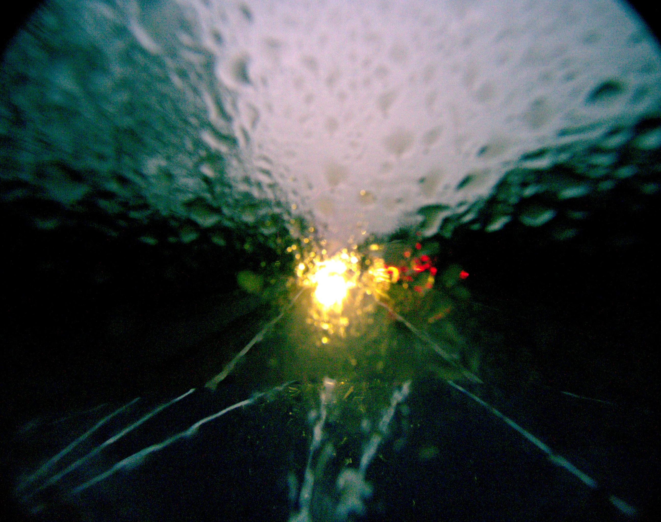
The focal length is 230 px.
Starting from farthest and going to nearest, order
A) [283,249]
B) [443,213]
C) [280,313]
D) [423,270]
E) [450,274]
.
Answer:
[283,249], [443,213], [450,274], [423,270], [280,313]

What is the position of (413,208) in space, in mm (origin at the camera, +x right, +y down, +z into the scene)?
(14769, -9851, 41789)

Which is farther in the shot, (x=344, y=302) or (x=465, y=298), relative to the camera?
(x=465, y=298)

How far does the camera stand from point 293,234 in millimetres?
49557

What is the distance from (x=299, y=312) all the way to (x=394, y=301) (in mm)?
3891

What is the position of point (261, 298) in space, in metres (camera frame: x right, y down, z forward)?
(-3.68, 1.83, 12.16)

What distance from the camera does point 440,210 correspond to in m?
38.0

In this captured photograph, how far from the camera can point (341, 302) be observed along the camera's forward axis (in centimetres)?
954

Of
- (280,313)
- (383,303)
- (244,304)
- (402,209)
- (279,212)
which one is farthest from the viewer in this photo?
(279,212)

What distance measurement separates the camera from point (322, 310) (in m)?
7.97

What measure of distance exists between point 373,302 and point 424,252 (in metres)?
3.18

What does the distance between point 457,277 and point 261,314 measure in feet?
70.0

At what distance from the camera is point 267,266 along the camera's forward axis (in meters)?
35.2

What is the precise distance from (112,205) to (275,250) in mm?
28588

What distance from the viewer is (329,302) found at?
9.53 meters

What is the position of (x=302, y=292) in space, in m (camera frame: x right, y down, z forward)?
(-1.57, 1.60, 12.63)

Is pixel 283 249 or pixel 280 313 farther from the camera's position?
pixel 283 249

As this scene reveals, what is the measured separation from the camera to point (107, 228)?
11.9m

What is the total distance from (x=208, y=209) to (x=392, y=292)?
107 ft

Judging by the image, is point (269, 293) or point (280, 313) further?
point (269, 293)

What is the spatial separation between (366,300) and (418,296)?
2.23 meters

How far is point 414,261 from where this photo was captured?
10042mm

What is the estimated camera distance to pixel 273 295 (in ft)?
42.0
